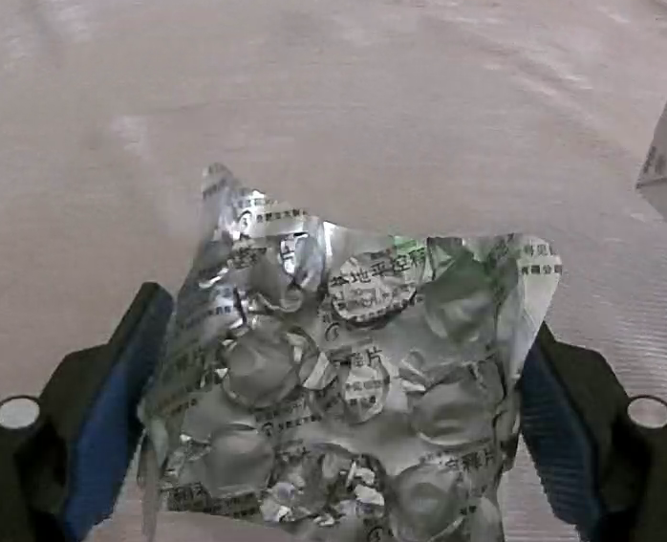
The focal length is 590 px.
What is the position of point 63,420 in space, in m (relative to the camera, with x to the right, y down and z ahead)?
(-0.039, 0.023, 0.079)

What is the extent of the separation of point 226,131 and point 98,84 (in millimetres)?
70

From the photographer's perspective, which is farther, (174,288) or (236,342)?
(174,288)

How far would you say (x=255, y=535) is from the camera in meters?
0.185

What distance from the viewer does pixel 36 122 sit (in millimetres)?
241

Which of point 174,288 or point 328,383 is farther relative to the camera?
point 174,288

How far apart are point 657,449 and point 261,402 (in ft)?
0.200

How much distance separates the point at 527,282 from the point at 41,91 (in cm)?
24.3

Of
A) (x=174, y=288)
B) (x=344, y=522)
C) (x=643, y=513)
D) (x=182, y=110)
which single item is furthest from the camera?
(x=182, y=110)

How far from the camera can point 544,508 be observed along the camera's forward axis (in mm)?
189

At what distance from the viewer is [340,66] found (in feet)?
0.843

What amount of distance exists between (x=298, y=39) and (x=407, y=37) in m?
0.053

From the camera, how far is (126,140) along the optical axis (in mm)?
240

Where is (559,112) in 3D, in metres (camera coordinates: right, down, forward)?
(0.105, -0.070, 0.250)

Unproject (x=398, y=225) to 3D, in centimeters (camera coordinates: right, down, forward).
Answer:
(2.6, -1.8, 22.9)

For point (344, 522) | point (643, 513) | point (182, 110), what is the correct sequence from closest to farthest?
point (643, 513)
point (344, 522)
point (182, 110)

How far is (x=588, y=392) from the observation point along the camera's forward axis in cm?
8.5

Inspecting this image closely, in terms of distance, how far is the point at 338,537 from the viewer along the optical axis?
9.1cm

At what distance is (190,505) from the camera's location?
9.1cm

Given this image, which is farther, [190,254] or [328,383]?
[190,254]

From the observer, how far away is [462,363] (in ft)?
0.317

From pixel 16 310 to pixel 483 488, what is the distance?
19.0 cm

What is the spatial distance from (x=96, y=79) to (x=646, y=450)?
26.3 centimetres
